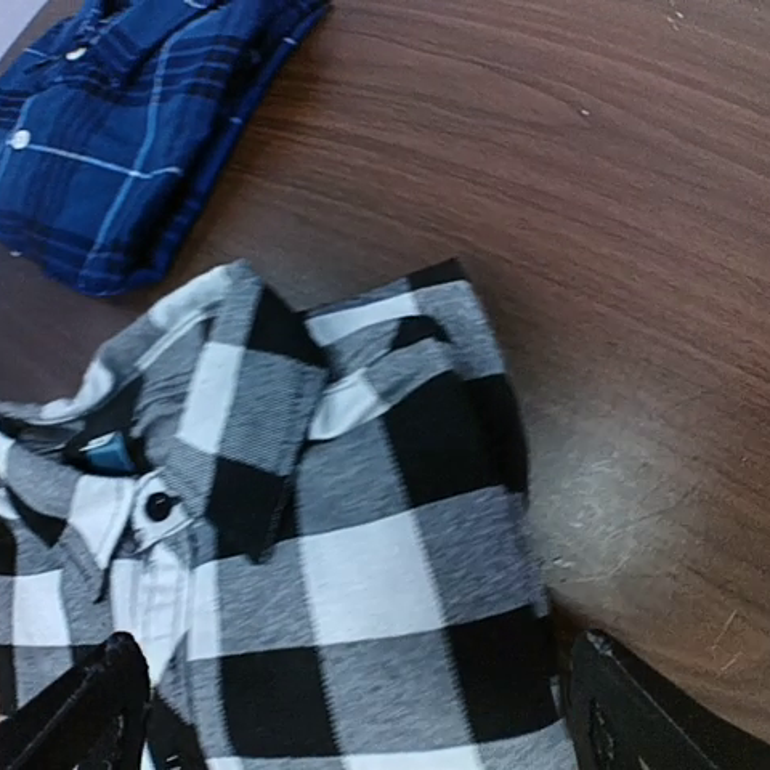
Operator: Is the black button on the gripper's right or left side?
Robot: left
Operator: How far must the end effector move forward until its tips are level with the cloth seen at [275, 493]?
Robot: 8.1 centimeters
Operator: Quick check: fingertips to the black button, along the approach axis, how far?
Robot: 9.9 centimeters
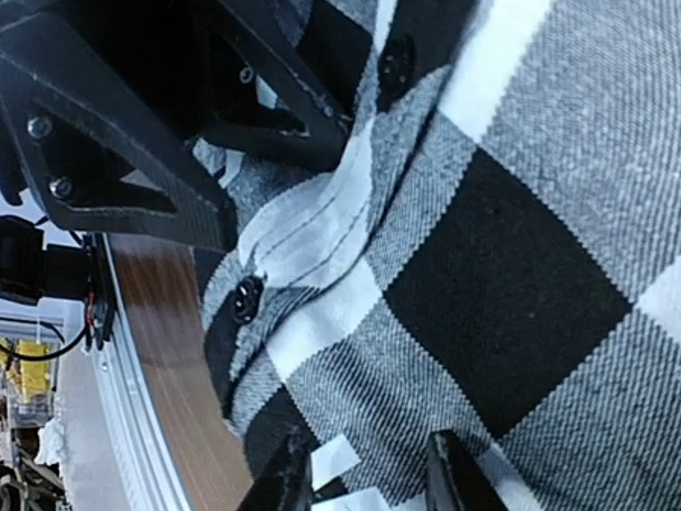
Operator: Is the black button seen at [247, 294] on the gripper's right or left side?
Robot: left
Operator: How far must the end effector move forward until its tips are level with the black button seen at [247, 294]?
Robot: 5.4 centimeters
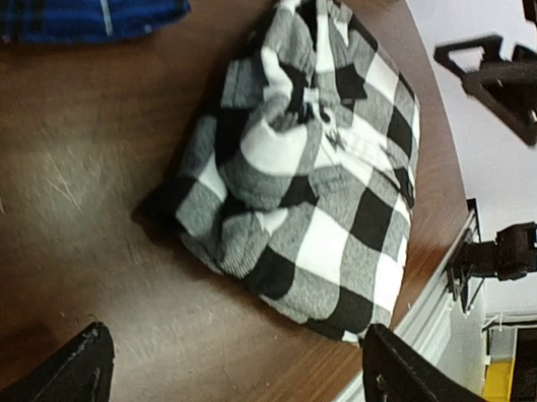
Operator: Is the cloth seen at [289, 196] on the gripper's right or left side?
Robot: right
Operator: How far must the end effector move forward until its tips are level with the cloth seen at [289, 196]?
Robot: 8.4 centimeters
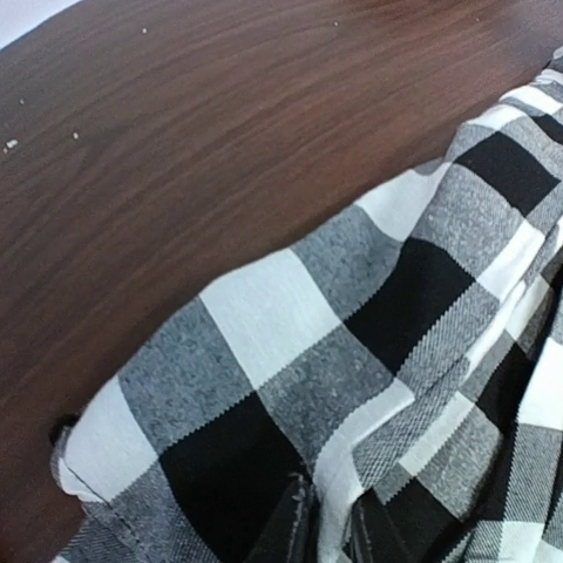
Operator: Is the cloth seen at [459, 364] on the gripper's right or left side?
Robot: right
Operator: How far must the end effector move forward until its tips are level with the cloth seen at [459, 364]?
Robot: 4.6 centimeters
